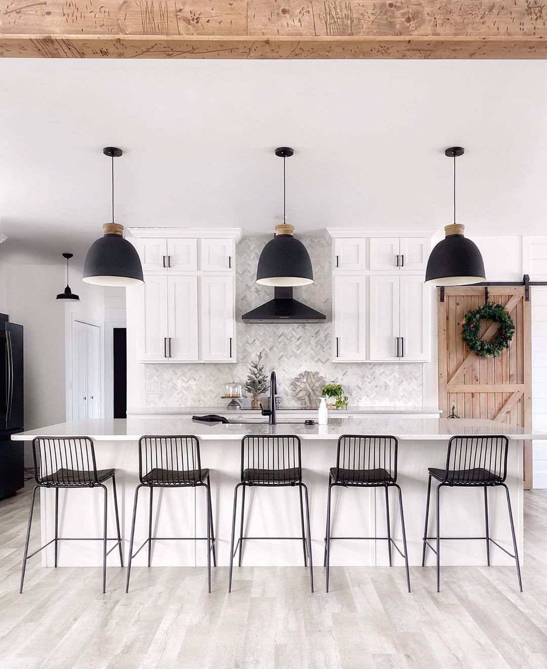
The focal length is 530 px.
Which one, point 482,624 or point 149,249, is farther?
point 149,249

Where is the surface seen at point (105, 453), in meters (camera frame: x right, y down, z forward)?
(-1.19, 0.84, 3.76)

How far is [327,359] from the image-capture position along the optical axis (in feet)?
20.2

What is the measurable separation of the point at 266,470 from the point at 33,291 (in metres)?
5.23

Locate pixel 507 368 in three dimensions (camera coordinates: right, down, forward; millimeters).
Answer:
(2688, 392, 6125)

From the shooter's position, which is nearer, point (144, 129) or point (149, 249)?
point (144, 129)

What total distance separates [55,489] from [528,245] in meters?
5.50

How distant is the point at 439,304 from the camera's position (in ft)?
20.1

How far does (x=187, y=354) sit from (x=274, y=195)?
81.5 inches

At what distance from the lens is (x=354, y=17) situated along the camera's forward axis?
200 centimetres

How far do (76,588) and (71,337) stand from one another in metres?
4.70

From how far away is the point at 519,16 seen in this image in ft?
6.63

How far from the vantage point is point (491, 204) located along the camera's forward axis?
488 centimetres

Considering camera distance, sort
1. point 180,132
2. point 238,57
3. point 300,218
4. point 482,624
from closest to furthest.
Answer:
point 238,57 → point 482,624 → point 180,132 → point 300,218

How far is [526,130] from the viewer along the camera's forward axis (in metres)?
3.33

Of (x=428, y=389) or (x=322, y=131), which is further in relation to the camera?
(x=428, y=389)

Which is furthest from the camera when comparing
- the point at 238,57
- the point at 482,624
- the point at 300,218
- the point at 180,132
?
the point at 300,218

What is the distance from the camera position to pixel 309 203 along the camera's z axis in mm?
4867

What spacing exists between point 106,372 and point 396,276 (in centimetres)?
529

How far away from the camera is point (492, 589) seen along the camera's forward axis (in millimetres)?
3301

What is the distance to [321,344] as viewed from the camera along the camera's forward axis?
614 centimetres

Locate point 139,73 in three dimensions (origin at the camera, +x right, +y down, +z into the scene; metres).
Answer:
(-0.66, -1.29, 2.63)

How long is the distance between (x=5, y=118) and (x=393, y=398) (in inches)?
182
